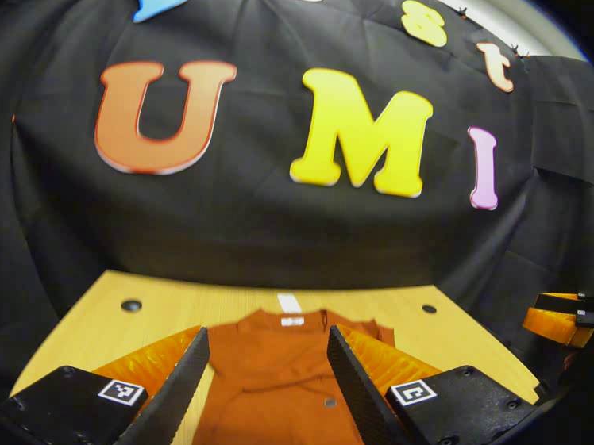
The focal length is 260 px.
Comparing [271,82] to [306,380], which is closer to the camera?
[306,380]

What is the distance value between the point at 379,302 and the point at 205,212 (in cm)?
49.5

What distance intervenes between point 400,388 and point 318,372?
1.086 feet

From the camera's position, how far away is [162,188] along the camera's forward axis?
0.452 meters

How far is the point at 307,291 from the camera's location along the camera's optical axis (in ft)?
2.039

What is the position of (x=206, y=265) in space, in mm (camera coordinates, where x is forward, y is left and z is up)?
(545, 206, -112)

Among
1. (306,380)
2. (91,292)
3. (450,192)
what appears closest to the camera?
(306,380)

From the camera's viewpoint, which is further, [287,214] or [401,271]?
[401,271]

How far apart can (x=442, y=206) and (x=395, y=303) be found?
321 mm

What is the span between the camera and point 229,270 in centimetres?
56.1

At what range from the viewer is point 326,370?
1.107 ft

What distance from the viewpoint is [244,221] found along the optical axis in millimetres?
511

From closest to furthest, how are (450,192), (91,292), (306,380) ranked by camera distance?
1. (306,380)
2. (91,292)
3. (450,192)

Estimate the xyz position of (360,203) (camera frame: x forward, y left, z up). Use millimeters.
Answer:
(549, -142, 48)

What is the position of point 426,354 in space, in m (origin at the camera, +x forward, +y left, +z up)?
(0.415, -0.279, -0.309)

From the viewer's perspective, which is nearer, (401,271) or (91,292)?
(91,292)

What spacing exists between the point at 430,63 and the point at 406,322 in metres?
0.789

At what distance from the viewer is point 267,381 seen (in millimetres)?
304

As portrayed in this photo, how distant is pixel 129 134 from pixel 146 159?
7.5cm

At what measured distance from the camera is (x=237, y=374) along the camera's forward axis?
1.011 feet

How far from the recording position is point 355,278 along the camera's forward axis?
639 millimetres

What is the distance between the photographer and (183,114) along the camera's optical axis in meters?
0.420

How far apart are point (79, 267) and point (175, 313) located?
38.5 cm
